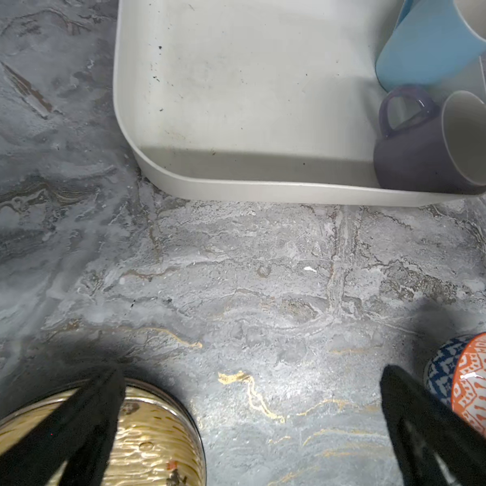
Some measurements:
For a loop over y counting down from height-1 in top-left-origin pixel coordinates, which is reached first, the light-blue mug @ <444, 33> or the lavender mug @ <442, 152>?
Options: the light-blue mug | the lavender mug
the lavender mug

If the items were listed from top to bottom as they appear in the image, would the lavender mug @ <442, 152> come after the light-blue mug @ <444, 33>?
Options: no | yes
yes

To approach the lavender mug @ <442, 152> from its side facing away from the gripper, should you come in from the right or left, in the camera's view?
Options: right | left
right

